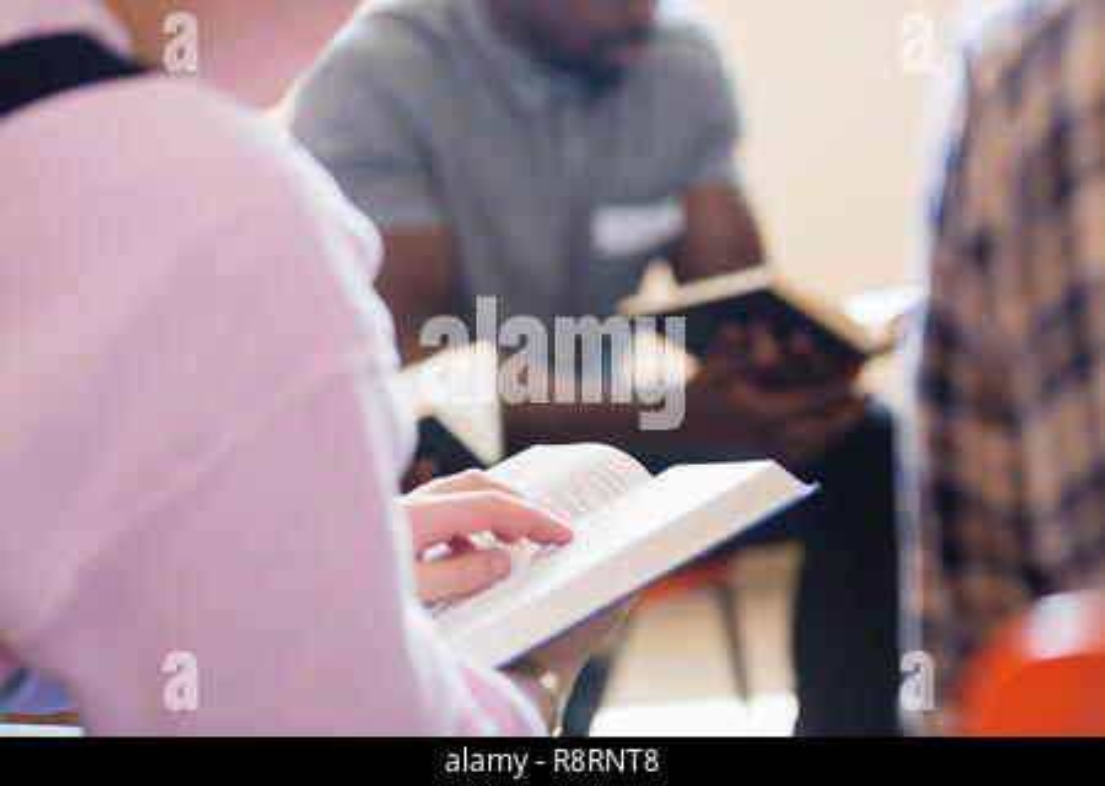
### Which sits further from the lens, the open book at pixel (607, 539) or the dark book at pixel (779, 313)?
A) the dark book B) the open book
A

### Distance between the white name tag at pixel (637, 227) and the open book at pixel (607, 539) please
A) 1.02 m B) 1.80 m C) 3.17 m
A

